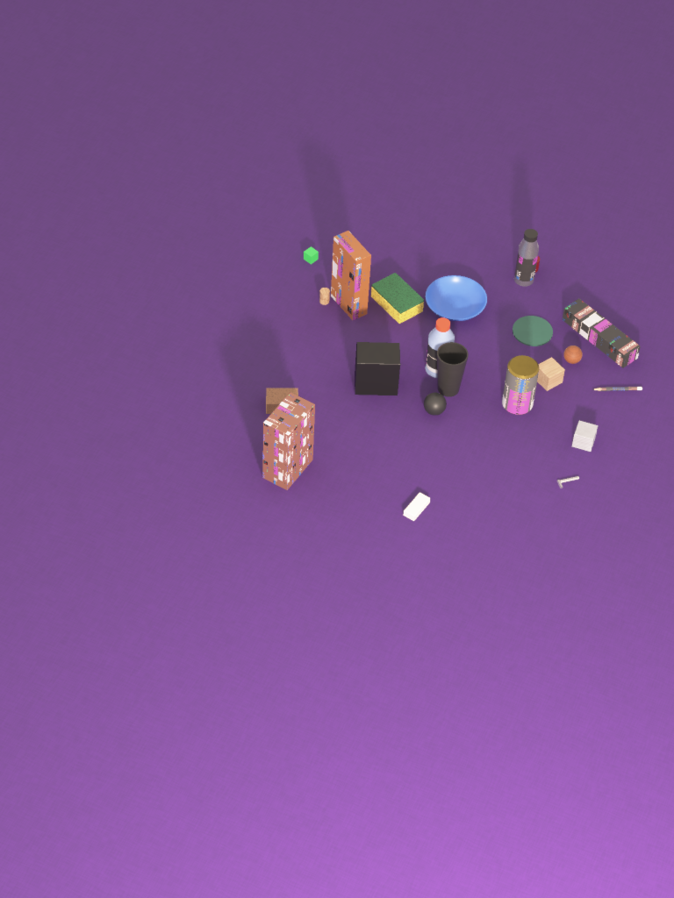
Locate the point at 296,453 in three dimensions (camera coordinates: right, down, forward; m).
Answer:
(-0.082, 0.010, 3.916)

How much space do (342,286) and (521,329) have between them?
0.405 metres

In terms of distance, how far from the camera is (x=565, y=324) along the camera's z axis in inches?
169.17

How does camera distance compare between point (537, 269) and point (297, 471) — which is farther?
point (537, 269)

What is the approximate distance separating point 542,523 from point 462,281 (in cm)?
67.8

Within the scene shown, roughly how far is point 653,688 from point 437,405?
30.49 inches

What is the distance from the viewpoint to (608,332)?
166.49 inches

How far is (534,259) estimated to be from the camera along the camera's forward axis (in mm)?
4307

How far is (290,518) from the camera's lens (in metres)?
3.920

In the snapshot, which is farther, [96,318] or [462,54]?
[462,54]

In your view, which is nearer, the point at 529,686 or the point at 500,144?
the point at 529,686

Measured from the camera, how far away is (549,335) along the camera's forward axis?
4.267m

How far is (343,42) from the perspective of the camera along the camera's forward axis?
4899 millimetres

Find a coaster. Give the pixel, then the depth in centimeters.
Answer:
(532, 331), 427.4 centimeters

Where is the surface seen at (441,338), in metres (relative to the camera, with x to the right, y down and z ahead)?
(0.221, -0.232, 4.097)

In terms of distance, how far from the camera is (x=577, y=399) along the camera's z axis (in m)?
4.155

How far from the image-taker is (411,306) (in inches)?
167.78

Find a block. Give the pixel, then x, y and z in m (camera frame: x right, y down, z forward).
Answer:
(416, 506), at (0.161, 0.116, 3.929)

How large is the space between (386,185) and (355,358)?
61.6 cm
